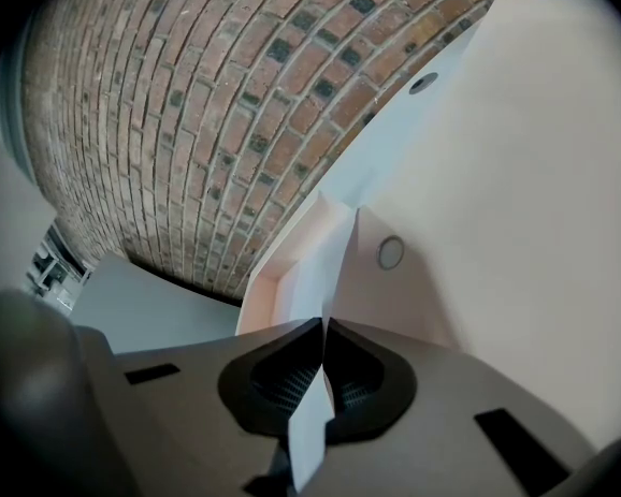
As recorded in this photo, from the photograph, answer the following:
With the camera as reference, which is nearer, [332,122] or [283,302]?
[283,302]

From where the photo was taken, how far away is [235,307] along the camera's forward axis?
0.838 meters

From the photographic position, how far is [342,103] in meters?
0.258

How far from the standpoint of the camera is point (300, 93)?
0.813ft

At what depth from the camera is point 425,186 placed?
0.116m

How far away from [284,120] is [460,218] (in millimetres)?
364

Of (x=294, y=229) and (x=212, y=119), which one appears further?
(x=212, y=119)

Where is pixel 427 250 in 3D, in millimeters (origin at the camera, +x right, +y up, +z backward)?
(82, -2, -99)

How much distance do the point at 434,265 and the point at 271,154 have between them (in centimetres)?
38.9

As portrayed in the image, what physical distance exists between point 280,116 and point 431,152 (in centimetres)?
30.8

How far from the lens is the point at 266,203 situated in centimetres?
45.0

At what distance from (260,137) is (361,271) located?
358 millimetres

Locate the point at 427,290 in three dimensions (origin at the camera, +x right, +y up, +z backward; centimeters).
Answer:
(7.5, -2.8, -8.9)

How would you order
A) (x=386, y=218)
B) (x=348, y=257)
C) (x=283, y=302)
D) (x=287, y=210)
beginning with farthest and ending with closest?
(x=287, y=210)
(x=283, y=302)
(x=348, y=257)
(x=386, y=218)

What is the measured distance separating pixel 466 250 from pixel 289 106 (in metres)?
0.380

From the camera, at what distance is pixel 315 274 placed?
217 millimetres

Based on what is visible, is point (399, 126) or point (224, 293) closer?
point (399, 126)

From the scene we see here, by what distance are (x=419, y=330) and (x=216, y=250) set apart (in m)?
0.690

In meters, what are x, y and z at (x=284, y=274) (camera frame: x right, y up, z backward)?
(-0.043, -0.042, -0.265)

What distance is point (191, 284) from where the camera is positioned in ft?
2.770

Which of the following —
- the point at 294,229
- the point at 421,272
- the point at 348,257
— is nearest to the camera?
the point at 421,272

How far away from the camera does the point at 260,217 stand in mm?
487

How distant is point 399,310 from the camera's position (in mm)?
101
